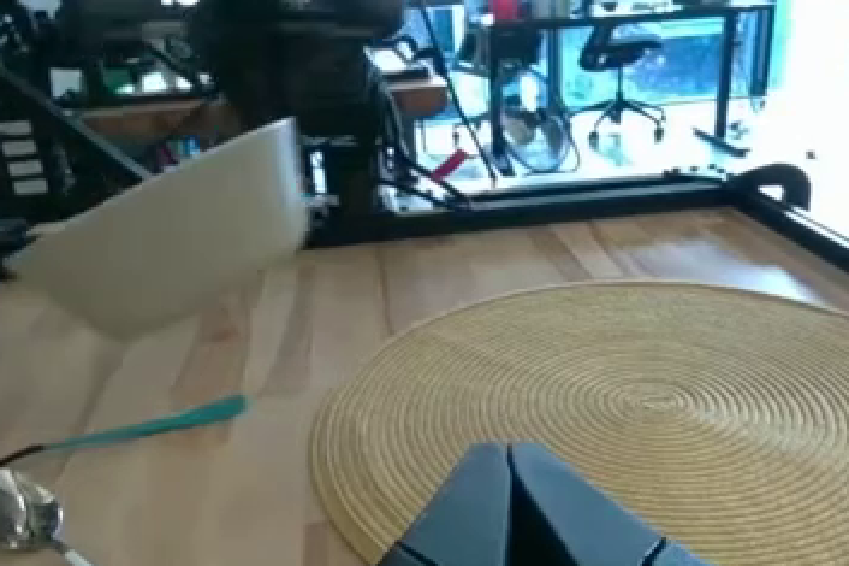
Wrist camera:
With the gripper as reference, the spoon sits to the left.
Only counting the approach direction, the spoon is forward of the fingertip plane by 9 inches.
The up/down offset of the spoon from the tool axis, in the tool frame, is 5 inches down.
